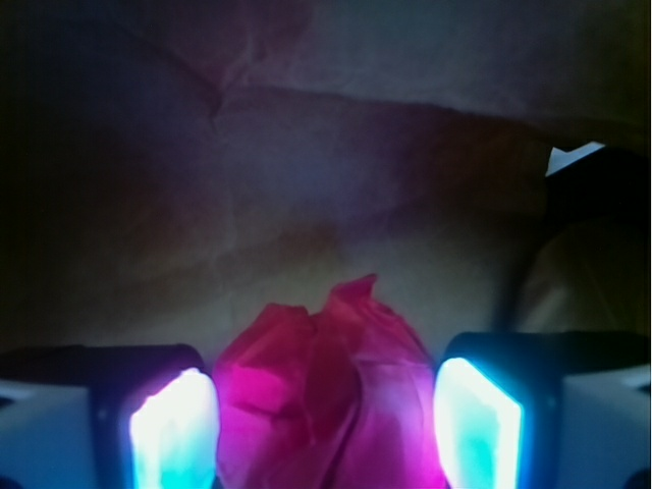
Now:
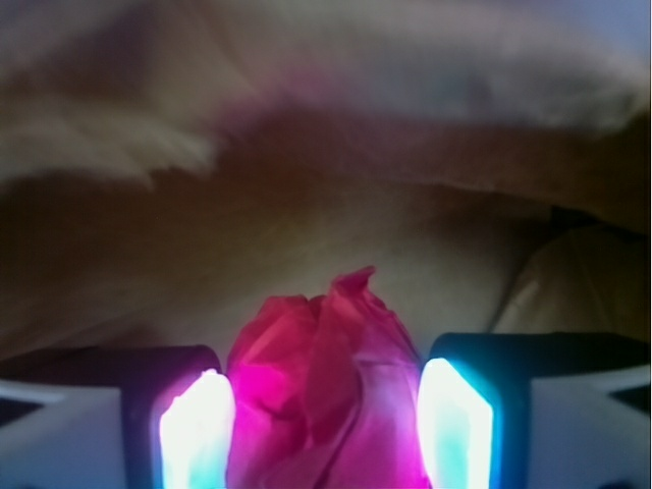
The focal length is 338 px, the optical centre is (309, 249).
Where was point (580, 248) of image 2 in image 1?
[590, 247]
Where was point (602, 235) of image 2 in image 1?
[618, 229]
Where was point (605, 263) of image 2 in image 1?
[624, 265]
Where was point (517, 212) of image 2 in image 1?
[508, 203]
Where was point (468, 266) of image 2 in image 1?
[449, 277]
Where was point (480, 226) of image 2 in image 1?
[463, 222]
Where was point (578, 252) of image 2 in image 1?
[588, 252]
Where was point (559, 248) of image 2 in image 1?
[566, 248]
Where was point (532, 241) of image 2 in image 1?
[529, 241]
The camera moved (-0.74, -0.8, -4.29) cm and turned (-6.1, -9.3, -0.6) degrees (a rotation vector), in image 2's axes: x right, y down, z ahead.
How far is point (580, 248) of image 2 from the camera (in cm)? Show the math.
Match in image 1: (590, 247)
Lens distortion: too large to triangulate
Depth by eye ≈ 11.7 cm
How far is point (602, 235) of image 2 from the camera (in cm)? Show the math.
Match in image 1: (618, 229)
Lens distortion: too large to triangulate
Depth by eye ≈ 11.1 cm
